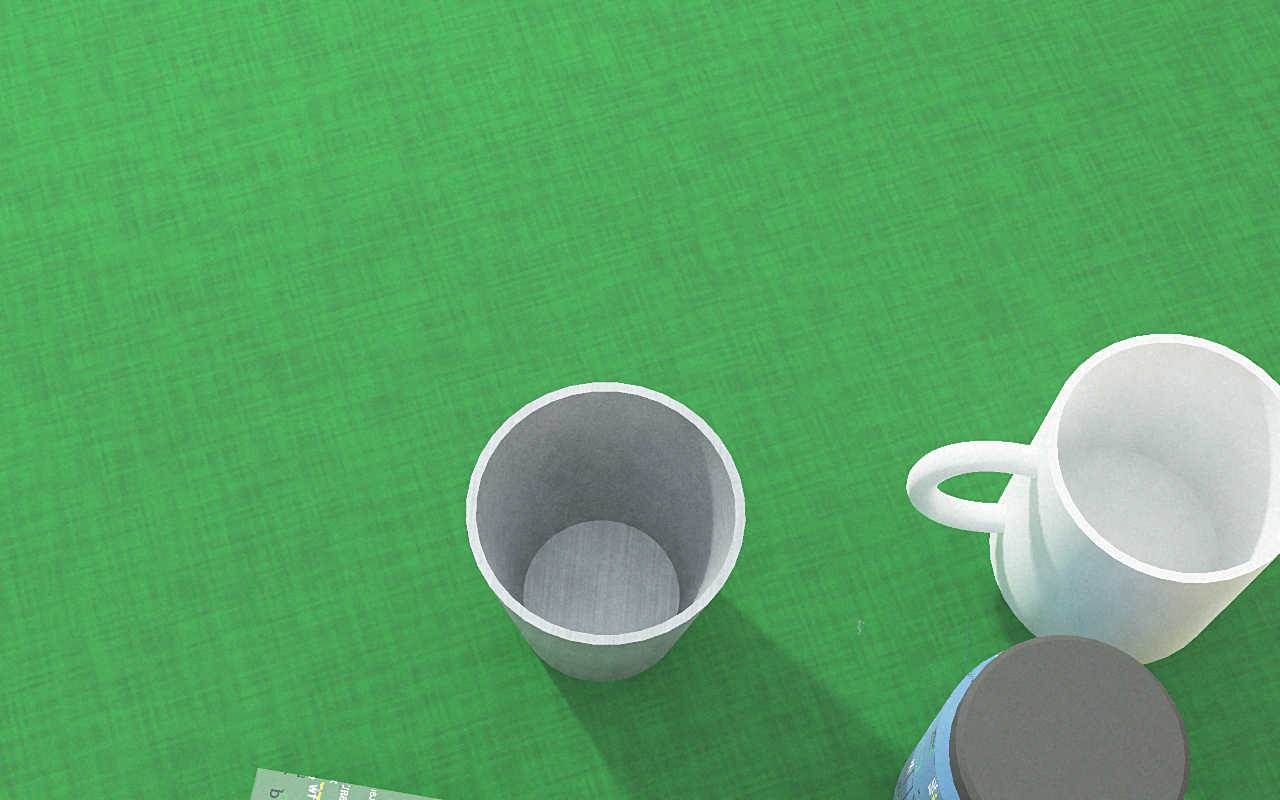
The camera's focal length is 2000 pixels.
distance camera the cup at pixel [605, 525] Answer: 69.7cm
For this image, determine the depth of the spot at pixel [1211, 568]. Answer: 69.8cm
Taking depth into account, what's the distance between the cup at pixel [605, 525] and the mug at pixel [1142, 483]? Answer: 19.1cm
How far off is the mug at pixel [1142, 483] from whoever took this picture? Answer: 71.0cm
